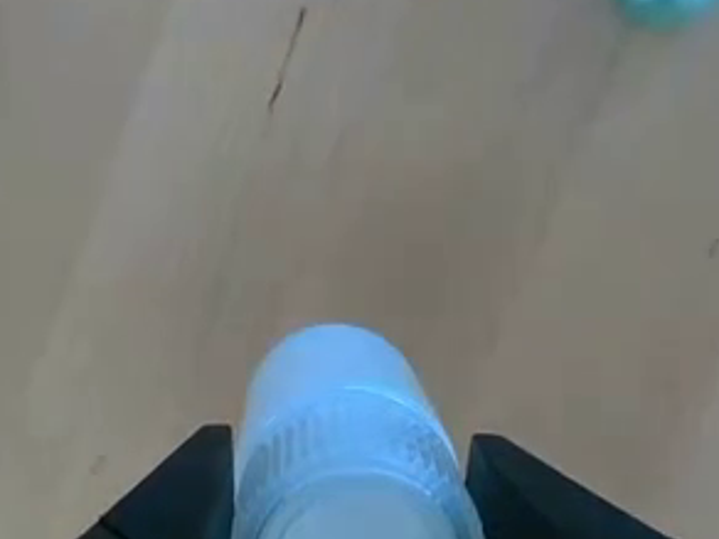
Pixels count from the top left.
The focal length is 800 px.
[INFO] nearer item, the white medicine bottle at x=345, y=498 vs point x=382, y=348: white medicine bottle at x=345, y=498
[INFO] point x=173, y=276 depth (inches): 6.9
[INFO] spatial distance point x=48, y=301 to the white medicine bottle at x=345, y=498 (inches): 4.3
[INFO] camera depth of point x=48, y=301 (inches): 6.8
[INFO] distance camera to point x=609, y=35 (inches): 7.0
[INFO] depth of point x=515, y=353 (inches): 7.2
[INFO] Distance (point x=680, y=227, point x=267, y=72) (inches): 3.8
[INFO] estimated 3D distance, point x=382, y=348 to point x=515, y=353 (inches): 1.8
